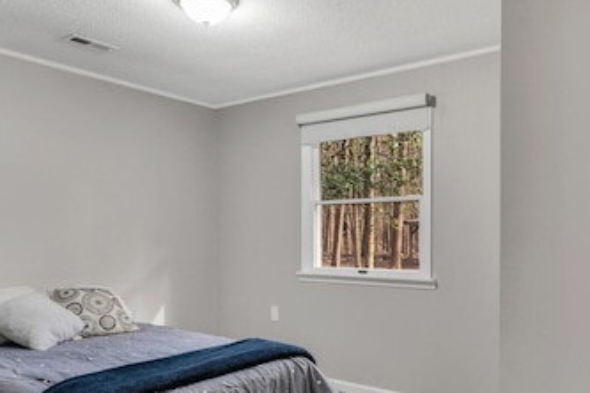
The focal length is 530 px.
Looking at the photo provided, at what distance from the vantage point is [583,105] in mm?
1077

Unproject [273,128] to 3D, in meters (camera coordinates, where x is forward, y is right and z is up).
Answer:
(4.74, -0.17, 0.59)

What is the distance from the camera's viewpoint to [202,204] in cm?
500

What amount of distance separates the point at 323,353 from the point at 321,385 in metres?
1.28

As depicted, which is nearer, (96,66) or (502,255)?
(502,255)

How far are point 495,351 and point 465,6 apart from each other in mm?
2129

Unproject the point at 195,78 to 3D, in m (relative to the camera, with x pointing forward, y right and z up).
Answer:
(4.35, -0.77, 0.92)

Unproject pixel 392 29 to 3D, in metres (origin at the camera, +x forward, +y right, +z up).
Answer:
(3.27, 0.60, 1.00)

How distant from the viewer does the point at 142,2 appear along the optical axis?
2.95 meters

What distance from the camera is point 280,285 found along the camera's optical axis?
460 cm

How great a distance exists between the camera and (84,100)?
4.18 m

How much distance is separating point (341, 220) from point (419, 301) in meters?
0.97

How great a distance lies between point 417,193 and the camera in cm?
396

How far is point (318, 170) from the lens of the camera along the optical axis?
4.52 meters

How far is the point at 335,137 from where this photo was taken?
14.1 feet

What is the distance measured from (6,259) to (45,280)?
1.00ft

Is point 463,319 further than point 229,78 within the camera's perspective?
No

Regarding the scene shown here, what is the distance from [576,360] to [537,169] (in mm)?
407

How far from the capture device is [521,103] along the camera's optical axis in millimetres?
1156

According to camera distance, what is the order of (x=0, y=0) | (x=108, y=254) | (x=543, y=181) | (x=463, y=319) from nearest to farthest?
1. (x=543, y=181)
2. (x=0, y=0)
3. (x=463, y=319)
4. (x=108, y=254)

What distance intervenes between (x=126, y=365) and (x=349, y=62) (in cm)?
253

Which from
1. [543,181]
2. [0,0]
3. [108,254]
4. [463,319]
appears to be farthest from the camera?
[108,254]

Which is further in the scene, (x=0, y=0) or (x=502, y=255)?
(x=0, y=0)
